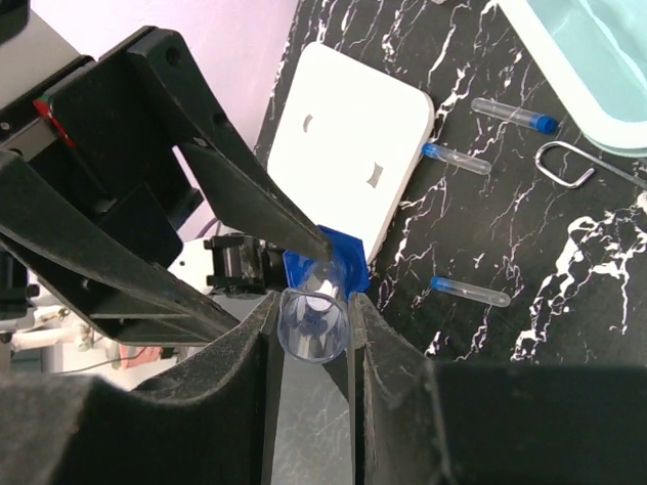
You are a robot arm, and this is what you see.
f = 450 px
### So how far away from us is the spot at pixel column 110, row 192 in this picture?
7.5 inches

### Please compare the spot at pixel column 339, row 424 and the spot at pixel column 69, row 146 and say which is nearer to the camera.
The spot at pixel column 69, row 146

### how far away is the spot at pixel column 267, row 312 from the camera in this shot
4.7 inches

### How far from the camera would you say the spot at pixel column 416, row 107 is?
18.5 inches

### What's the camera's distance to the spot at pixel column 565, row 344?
13.5 inches

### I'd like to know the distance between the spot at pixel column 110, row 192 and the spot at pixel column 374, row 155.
15.1 inches

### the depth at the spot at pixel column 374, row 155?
21.0 inches

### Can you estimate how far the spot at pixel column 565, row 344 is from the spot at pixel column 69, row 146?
14.0 inches

